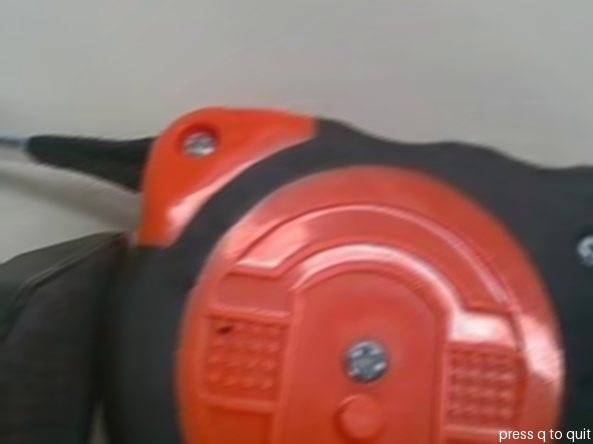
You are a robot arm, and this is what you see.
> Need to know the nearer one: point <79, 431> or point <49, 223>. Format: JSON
{"result": "point <79, 431>"}
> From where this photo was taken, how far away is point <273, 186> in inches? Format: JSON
{"result_in": 3.4}
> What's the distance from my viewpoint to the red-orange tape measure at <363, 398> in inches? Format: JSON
{"result_in": 3.1}
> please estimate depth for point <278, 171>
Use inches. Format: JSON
{"result_in": 3.4}
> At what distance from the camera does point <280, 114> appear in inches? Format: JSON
{"result_in": 3.6}
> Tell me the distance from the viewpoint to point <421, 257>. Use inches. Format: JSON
{"result_in": 3.3}
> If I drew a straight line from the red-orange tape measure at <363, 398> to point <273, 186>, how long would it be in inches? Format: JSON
{"result_in": 1.0}
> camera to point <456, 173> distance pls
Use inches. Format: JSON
{"result_in": 3.5}
